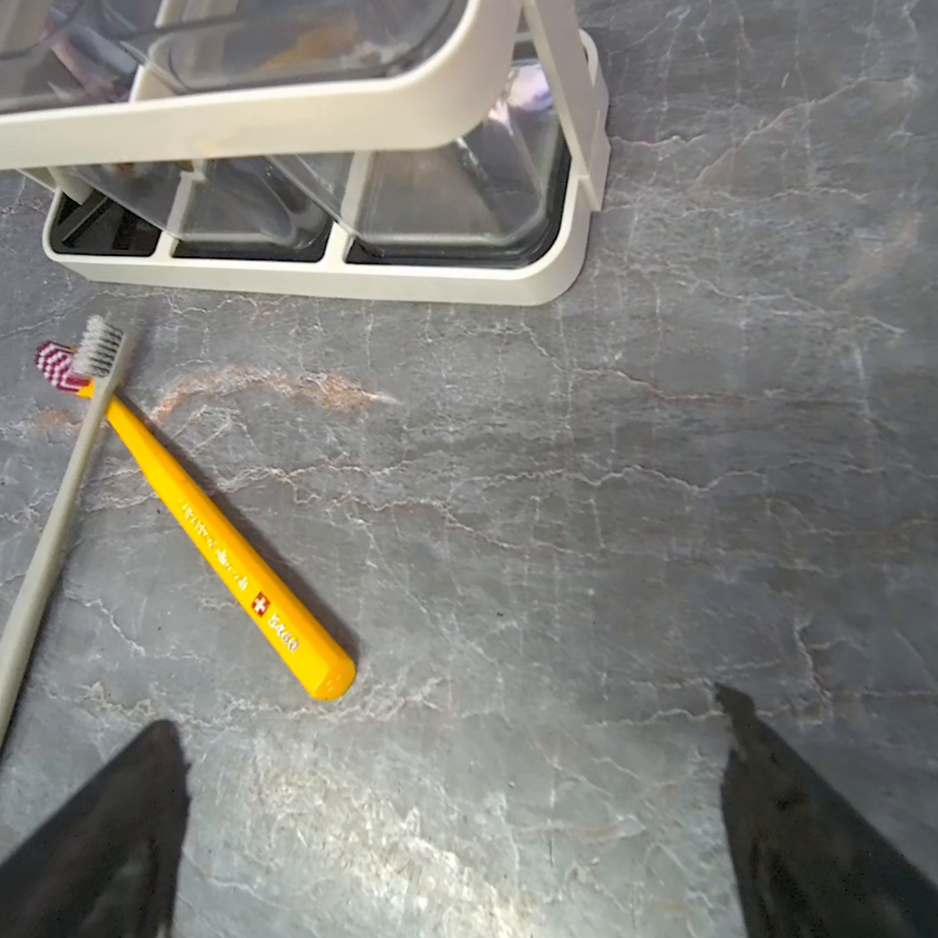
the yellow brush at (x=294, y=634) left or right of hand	left
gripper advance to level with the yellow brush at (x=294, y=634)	3.1 in
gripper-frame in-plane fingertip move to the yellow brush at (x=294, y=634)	left 1.9 in; down 2.3 in
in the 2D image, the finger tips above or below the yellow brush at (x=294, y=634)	below
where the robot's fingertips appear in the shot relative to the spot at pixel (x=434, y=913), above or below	above
